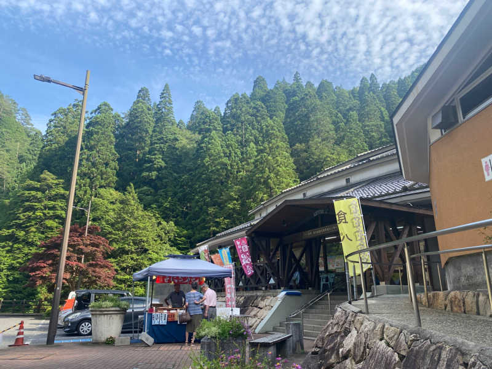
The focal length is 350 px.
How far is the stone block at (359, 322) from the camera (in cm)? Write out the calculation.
Opposite edges: (363, 314), (357, 330)
Physical size ≈ 22.5 cm
Apparent size = √((363 - 357)² + (330 - 314)²) = 17 px
Distance from the camera = focal length × physical size / apparent size = 350 × 22.5 / 17 = 463.2 cm
